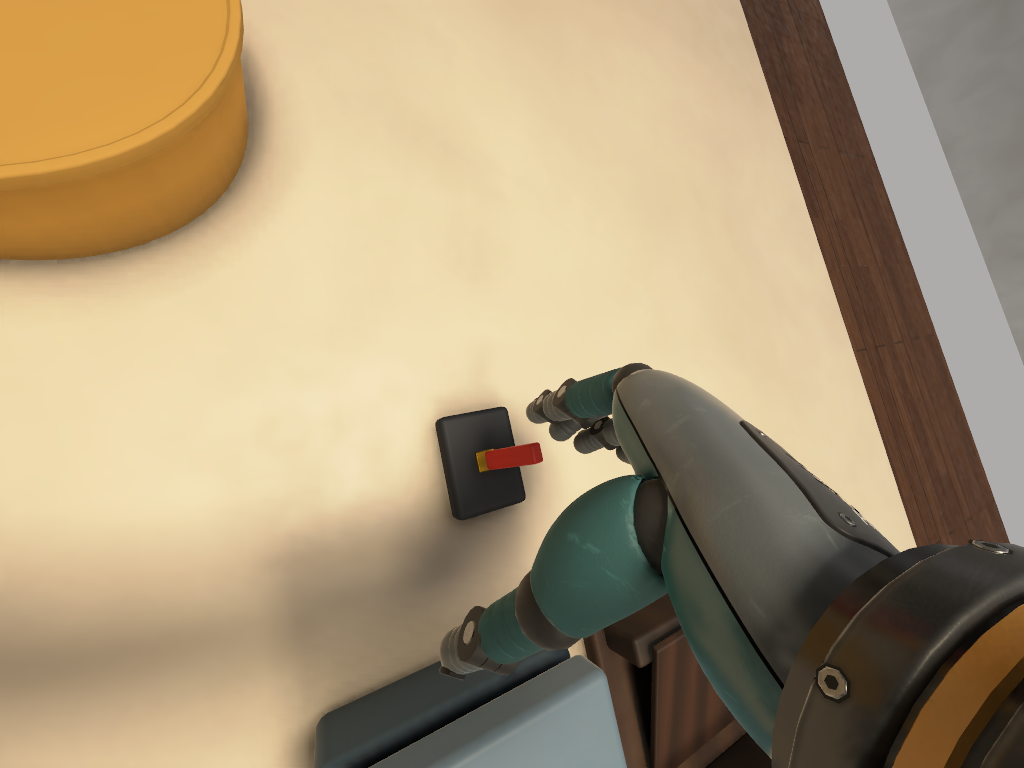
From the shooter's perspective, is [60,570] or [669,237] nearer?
[60,570]

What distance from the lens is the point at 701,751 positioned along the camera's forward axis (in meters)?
0.339

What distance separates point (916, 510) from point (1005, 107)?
3968mm

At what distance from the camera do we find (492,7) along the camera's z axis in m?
0.438

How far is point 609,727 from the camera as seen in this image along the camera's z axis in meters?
0.225

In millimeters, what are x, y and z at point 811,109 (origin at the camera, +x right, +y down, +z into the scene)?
(2164, -1984, 2843)

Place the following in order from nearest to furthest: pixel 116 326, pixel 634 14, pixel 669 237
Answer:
pixel 116 326
pixel 669 237
pixel 634 14

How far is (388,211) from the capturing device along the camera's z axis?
0.339 metres

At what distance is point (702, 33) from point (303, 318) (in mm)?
745

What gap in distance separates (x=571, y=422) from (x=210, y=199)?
0.960 ft

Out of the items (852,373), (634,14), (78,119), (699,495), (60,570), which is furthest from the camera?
(852,373)

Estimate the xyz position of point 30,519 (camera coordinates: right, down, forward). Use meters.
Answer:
(-0.264, 0.074, 0.216)

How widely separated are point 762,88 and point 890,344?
2.905m

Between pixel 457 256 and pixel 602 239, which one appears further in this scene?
pixel 602 239

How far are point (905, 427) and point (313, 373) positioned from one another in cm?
346.0

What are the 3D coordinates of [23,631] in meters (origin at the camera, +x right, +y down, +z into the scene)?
(-0.257, 0.130, 0.207)

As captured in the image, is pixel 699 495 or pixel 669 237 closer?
pixel 699 495

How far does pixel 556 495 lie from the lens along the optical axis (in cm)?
35.2

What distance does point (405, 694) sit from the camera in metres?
0.249

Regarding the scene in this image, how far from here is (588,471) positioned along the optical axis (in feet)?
1.215

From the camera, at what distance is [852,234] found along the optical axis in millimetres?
2723

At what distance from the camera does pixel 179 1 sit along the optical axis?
0.217 meters

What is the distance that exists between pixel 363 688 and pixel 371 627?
0.037 m
